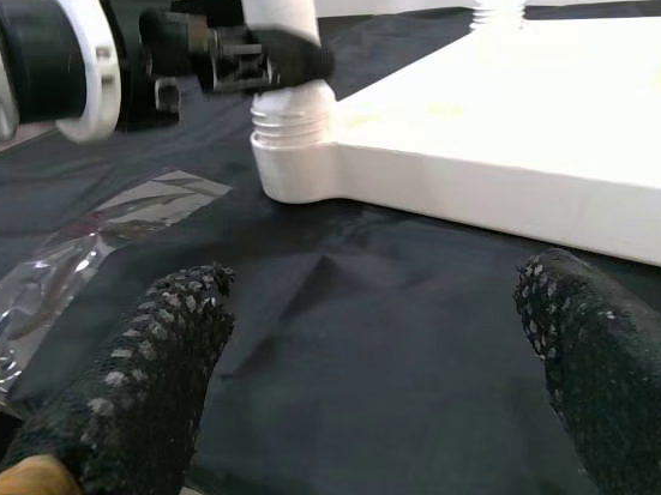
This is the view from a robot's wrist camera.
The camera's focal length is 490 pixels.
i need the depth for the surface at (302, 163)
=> 27.3 cm
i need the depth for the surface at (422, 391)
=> 17.8 cm
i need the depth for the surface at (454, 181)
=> 24.0 cm
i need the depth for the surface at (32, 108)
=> 17.6 cm
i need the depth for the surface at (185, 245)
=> 28.2 cm
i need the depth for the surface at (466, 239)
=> 24.6 cm
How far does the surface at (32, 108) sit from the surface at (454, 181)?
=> 18.1 cm
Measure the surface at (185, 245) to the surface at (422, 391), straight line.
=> 16.7 cm
